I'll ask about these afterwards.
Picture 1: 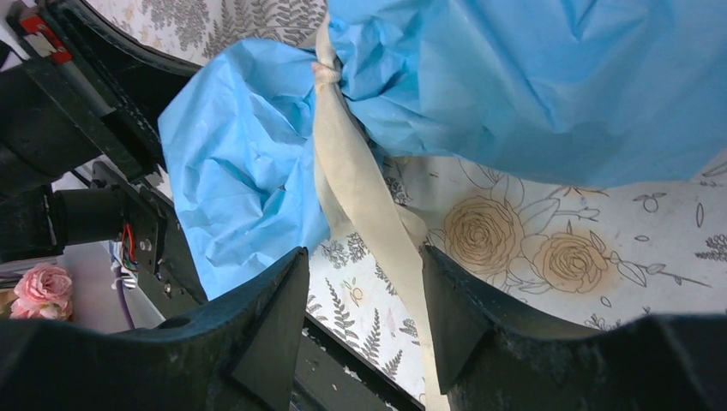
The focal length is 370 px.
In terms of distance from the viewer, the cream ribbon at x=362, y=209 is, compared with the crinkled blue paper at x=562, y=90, farther.
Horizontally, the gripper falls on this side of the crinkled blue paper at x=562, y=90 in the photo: left
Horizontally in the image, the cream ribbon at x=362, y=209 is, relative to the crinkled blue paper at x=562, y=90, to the left.
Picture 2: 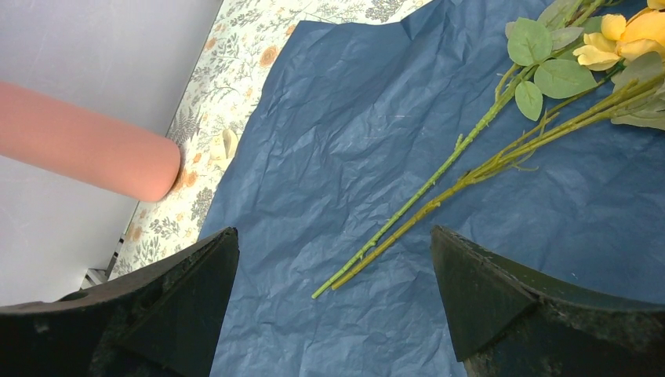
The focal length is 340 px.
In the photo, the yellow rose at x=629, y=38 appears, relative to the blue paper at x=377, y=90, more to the right.
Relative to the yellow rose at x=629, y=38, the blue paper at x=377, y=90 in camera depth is farther.
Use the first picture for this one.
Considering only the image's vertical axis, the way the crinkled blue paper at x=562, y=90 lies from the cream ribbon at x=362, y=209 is up.
